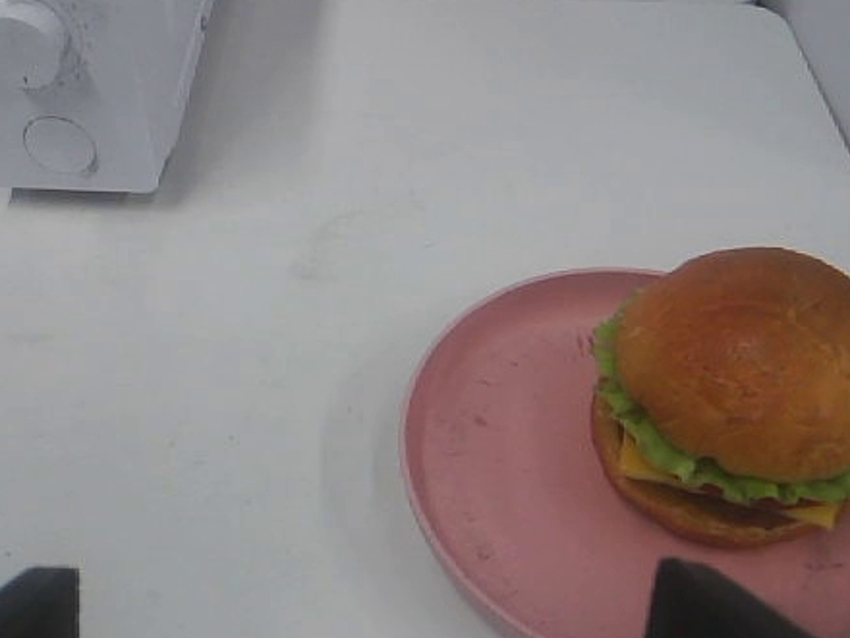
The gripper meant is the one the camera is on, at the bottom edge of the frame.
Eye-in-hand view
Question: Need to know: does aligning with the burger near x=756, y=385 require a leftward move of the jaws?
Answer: no

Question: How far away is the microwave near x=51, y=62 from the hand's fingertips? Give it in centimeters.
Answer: 39.0 centimeters

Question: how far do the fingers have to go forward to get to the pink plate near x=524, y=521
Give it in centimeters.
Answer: 25.5 centimeters

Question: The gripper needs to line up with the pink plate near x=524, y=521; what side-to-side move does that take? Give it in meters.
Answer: 0.073 meters to the right

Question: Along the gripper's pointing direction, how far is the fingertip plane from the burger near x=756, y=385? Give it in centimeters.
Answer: 20.7 centimeters

